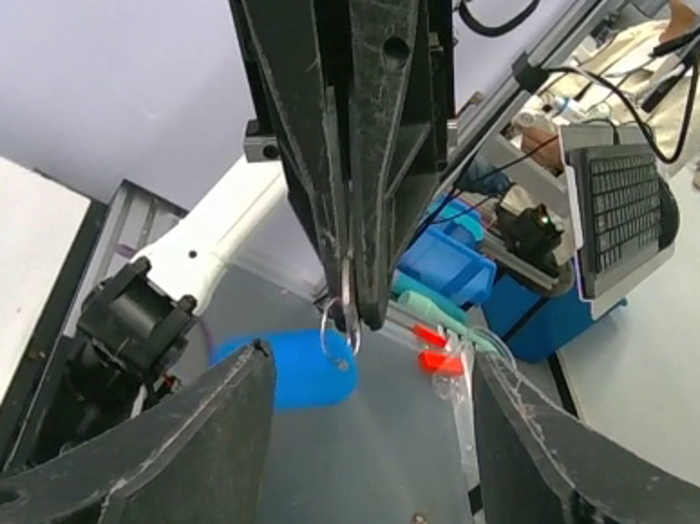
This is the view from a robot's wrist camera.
Please tell me the depth of the surface at [241, 176] as seen from the camera.
a. 222 mm
b. 360 mm
c. 138 mm
d. 581 mm
d.
I need the depth offset of the surface at [547, 376] relative to the surface at [250, 33], please.
a. 4672 mm
b. 2710 mm
b.
Please report the distance between the lens and the surface at [210, 221].
a. 572 mm
b. 1011 mm
a.
what depth is the surface at [342, 447] at
a. 3040 mm
b. 1937 mm
c. 786 mm
d. 1234 mm
c.
